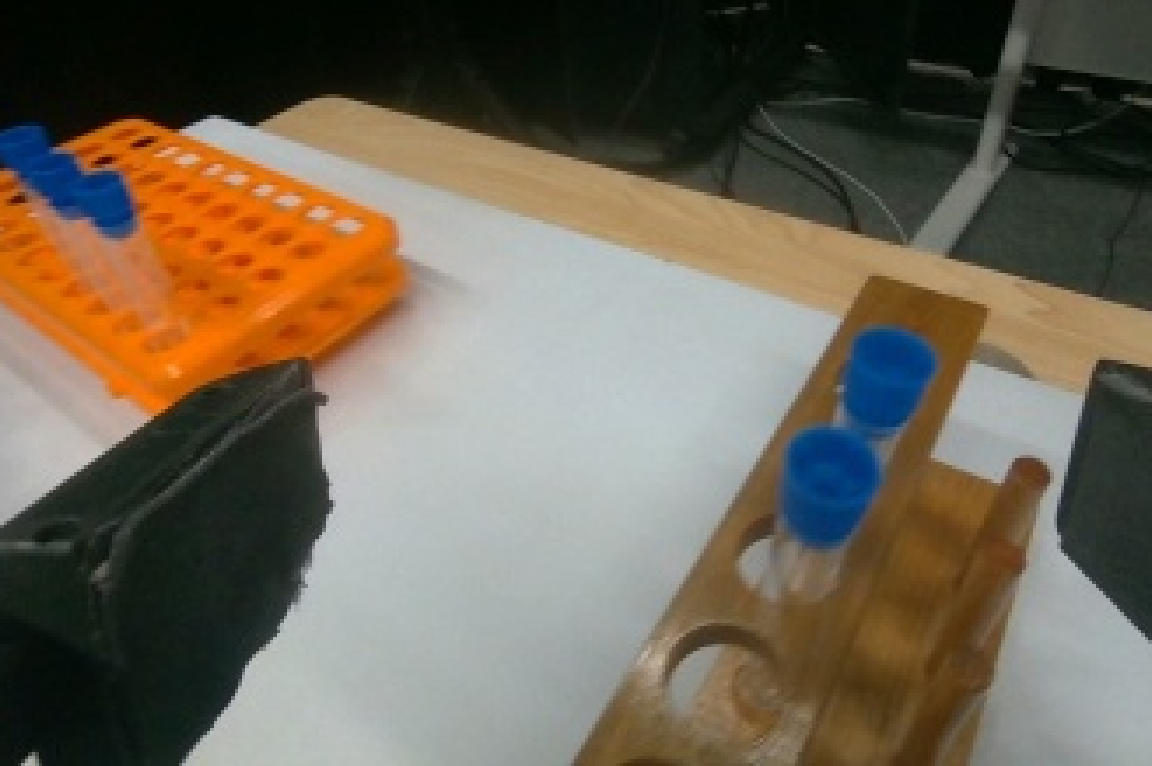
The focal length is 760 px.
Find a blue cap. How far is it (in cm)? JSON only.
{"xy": [831, 466], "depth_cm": 13.3}
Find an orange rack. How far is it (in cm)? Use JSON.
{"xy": [274, 250], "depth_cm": 33.5}
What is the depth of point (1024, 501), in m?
0.188
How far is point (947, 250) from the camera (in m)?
1.372
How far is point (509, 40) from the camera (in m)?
1.528
